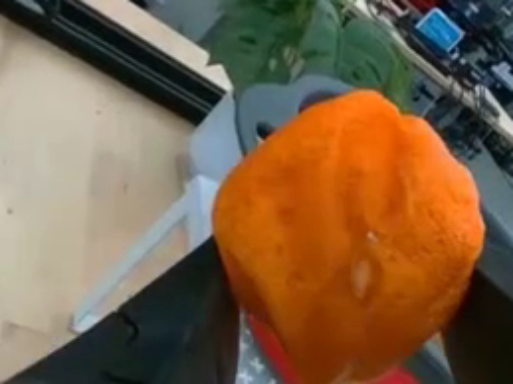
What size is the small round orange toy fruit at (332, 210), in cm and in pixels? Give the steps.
Real span ≈ 3.6 cm
Edges: (272, 134), (432, 335)
Span in the image = √((432 − 272)² + (335 − 134)²) = 257 px
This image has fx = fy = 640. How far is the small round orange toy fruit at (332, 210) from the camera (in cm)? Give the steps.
Depth = focal length × real span / span in the image = 640 × 3.6 / 257 = 9.0 cm
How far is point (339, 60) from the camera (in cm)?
49.9
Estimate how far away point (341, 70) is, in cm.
49.8
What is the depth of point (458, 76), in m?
2.808
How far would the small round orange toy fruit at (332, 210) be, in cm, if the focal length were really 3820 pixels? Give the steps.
Depth = focal length × real span / span in the image = 3820 × 3.6 / 257 = 53.5 cm
